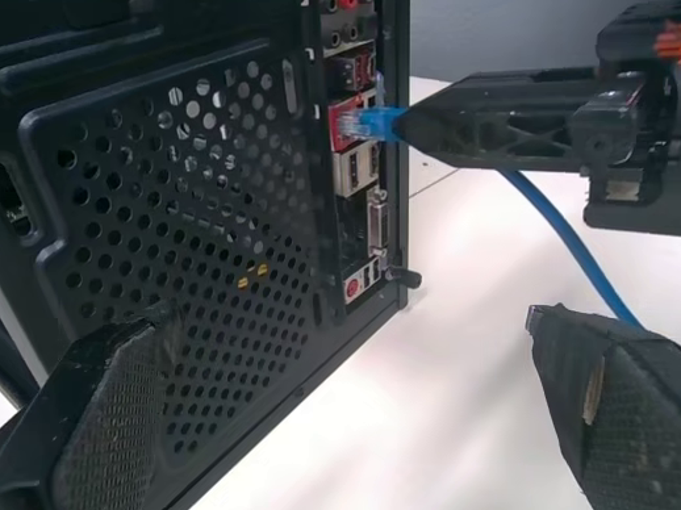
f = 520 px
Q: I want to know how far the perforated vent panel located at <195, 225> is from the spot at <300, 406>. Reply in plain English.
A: Straight line: 0.117m.
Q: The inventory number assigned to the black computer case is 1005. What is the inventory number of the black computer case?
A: The inventory number of the black computer case is 1005.
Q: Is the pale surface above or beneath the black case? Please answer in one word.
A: Beneath
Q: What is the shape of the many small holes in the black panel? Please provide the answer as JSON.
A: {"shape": "round"}
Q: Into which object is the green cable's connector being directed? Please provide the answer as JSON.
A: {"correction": "The cable is blue, not green.", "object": "a port on the back of the computer case"}
